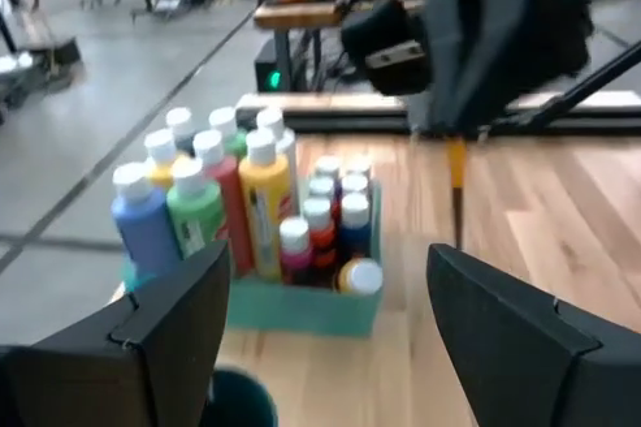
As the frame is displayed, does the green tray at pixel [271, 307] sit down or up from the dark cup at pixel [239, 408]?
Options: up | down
up
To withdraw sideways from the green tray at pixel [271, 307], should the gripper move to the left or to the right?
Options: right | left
right
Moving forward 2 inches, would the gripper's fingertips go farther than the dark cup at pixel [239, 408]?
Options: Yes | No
No
